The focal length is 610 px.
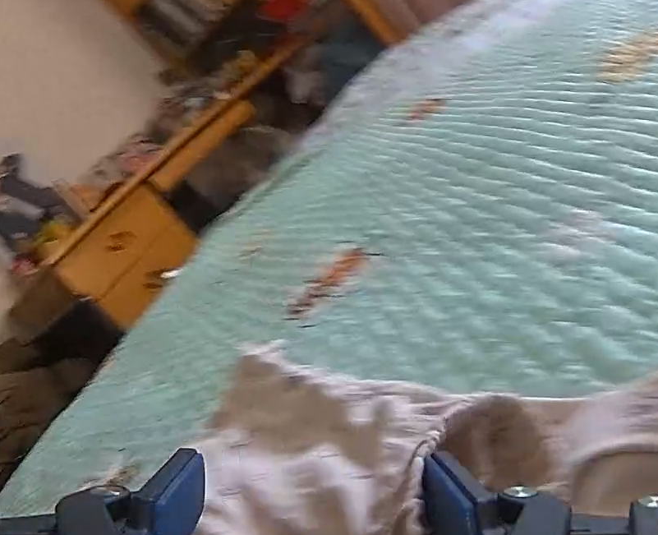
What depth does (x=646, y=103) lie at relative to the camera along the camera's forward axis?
362 millimetres

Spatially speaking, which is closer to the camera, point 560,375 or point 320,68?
point 560,375

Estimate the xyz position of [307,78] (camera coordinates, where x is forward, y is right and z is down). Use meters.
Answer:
(2.514, -0.088, -0.801)

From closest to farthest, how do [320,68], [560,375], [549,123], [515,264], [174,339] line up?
[560,375] < [515,264] < [549,123] < [174,339] < [320,68]

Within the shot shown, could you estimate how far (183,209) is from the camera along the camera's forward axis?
2024 mm

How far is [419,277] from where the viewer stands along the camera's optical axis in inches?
15.88

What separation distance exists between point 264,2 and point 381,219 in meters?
2.141

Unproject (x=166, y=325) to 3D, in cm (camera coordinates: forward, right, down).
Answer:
(85.9, -23.4, 8.2)

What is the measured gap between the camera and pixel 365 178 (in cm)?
71.4

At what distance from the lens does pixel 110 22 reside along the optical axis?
105.02 inches

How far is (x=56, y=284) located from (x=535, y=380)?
164.1 centimetres

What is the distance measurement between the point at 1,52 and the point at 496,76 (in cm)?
233.5

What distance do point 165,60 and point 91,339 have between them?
5.694 feet

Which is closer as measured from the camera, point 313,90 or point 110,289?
point 110,289

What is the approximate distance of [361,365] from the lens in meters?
0.365

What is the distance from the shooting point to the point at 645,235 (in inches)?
10.32

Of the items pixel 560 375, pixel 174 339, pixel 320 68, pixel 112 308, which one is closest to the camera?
pixel 560 375

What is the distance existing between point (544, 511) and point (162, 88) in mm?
2930

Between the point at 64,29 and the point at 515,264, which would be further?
the point at 64,29

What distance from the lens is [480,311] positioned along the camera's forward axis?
0.317 metres

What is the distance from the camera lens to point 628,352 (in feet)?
0.707

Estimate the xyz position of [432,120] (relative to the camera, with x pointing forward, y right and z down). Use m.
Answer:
(0.719, 0.124, -0.178)

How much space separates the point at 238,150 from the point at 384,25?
0.810 m
